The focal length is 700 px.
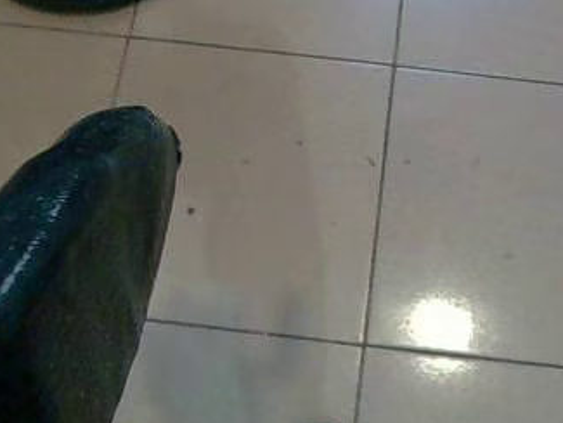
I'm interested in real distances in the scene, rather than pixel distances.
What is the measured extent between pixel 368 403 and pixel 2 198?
2.168 feet

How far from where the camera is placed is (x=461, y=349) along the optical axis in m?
0.697

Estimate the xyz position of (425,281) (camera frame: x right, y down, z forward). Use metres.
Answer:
(0.147, 0.071, 0.713)

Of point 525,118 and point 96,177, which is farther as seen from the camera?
point 525,118

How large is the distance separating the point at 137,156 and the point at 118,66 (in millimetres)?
748

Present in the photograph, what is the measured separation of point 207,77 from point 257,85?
0.188ft

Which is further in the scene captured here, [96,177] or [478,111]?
[478,111]

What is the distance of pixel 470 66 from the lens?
0.749 m

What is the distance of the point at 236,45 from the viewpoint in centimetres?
78.5

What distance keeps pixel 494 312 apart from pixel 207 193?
12.62 inches

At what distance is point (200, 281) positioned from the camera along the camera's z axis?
737 mm

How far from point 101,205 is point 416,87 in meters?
0.710

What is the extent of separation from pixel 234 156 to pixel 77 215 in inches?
27.25

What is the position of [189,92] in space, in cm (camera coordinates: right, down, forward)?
(-10.0, -13.2, 78.2)

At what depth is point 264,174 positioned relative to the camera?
2.470 feet

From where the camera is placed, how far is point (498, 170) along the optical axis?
726mm

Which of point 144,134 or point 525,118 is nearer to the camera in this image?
point 144,134

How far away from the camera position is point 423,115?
0.746 meters

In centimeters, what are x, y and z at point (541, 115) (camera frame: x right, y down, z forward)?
(28.3, -10.4, 73.2)

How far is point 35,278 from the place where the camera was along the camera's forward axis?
0.215 feet

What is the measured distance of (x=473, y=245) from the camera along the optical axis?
0.715m
